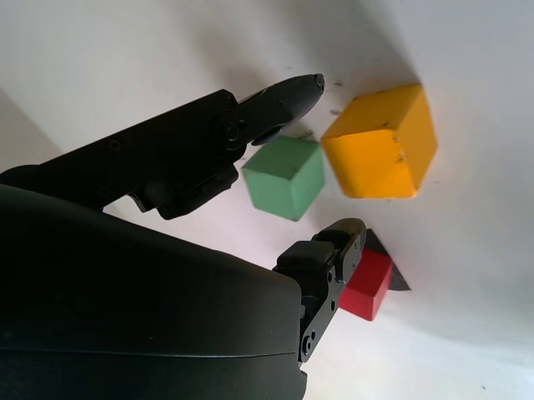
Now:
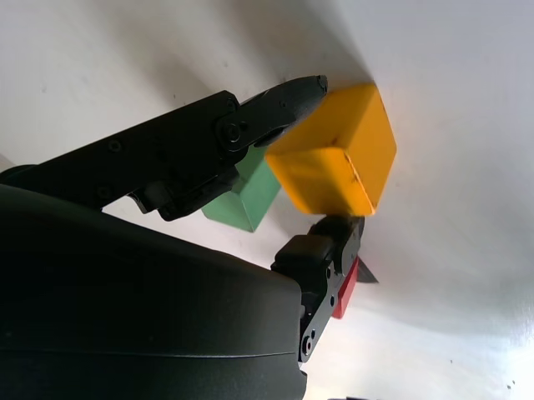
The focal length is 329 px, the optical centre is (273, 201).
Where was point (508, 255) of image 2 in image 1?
out of view
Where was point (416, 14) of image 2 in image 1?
[462, 22]
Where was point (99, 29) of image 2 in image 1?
[183, 37]
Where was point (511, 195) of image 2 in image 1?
out of view
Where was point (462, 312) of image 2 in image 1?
[496, 325]
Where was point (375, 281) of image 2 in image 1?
[408, 288]
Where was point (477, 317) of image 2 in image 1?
[512, 332]
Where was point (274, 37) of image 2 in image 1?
[335, 43]
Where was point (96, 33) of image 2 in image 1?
[179, 41]
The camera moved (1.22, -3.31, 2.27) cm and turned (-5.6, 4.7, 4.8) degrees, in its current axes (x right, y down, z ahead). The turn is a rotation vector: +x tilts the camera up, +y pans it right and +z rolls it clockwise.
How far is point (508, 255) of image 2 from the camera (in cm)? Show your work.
Same point in image 1: out of view, so can't triangulate
Depth ≈ 21.0 cm
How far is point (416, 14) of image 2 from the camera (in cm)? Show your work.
Same point in image 1: (462, 22)
Lens distortion: small
With the camera's turn undone = (462, 22) rotated by (5.6, -4.7, -4.8) degrees = (421, -28)
Parallax in y = -28 - 14 = -42 px
Pixels from centre = -28 - 201 = -229 px
Depth = (focal length · move down - pixels from centre · move ahead) / parallax = (329 · (-3.31) - (-229) · 2.27) / (-42) = (-1088.99 - (-519.83)) / (-42) = -569.16 / (-42) = 13.6 cm
